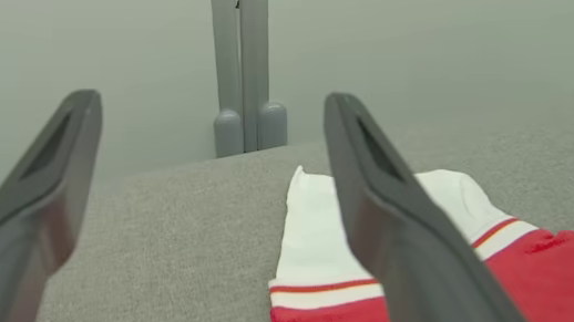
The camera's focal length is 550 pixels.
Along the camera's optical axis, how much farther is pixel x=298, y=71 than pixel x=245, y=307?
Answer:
452 mm.
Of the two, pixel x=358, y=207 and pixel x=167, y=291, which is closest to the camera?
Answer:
Pixel x=358, y=207.
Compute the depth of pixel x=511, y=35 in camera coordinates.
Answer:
860 mm.
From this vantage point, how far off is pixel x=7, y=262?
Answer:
68 mm.
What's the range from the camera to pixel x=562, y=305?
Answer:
302 mm.
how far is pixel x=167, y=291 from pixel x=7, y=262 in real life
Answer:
254 mm.
